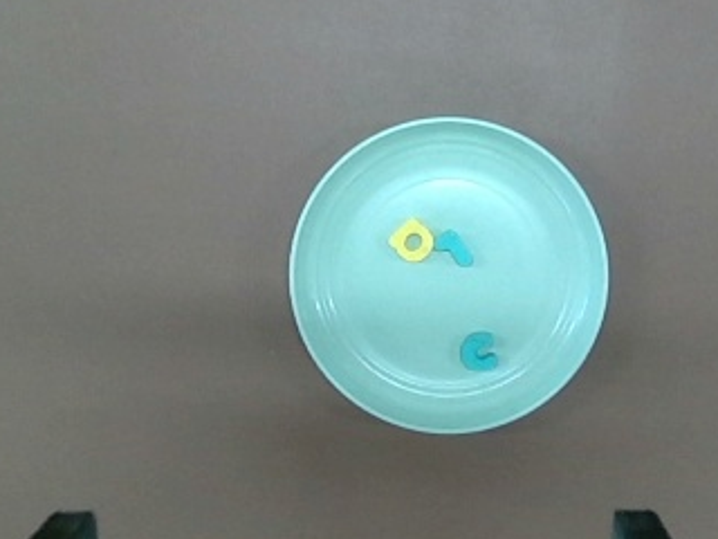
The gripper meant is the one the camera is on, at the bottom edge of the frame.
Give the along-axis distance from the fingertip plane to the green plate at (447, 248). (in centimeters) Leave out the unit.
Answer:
39.3
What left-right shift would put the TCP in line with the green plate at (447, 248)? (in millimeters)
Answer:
right: 32
